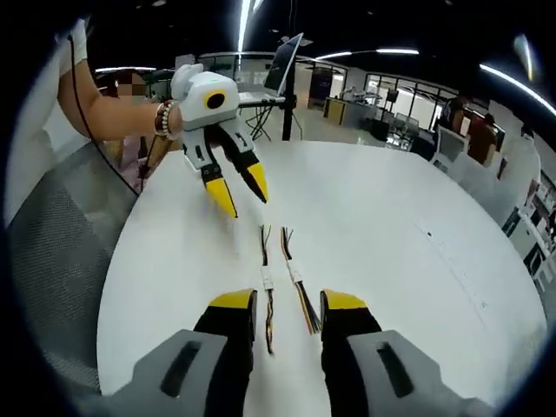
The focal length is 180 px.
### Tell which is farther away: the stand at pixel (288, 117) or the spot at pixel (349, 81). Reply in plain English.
The spot at pixel (349, 81), I'd say.

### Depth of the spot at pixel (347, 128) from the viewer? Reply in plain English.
Roughly 4.155 m.

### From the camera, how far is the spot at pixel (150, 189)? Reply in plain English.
Estimated at 0.334 m.

